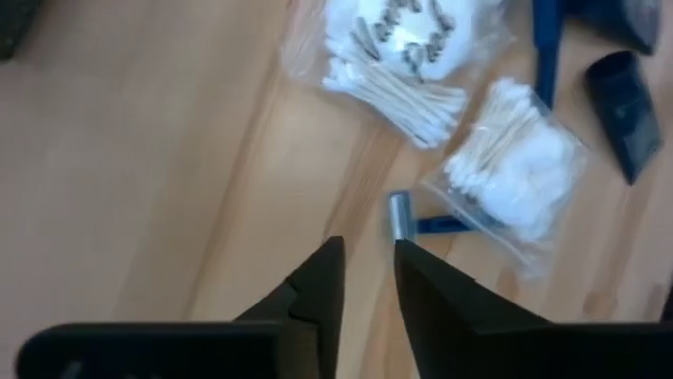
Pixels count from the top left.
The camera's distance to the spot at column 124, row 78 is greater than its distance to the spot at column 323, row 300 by 8.8 cm.
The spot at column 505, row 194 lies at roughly 19.5 cm from the camera.
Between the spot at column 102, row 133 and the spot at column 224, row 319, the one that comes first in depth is the spot at column 102, row 133.
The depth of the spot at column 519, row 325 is 5.6 cm.
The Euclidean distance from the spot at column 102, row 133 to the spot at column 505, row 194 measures 20.9 cm.
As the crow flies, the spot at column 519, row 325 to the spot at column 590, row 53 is 26.7 cm.
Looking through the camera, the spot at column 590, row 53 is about 24.1 cm away.
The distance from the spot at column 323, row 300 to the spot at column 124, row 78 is 14.9 cm.
